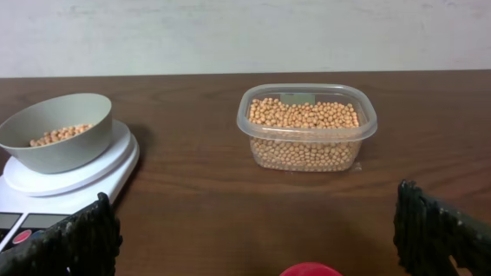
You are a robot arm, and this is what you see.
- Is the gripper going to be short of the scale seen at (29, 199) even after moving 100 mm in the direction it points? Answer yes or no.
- yes
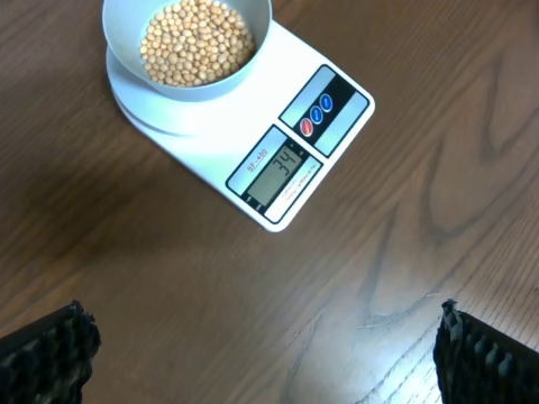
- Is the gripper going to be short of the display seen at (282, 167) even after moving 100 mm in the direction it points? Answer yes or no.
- yes
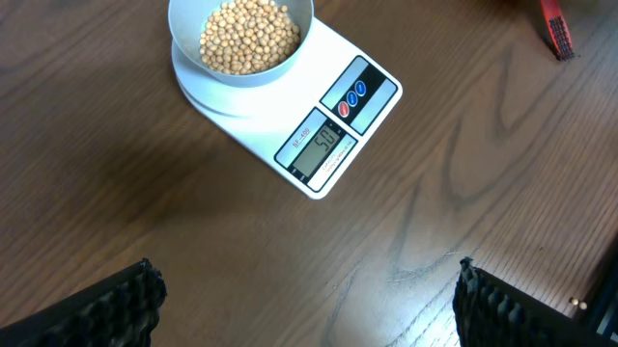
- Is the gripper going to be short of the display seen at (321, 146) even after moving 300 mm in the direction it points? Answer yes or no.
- no
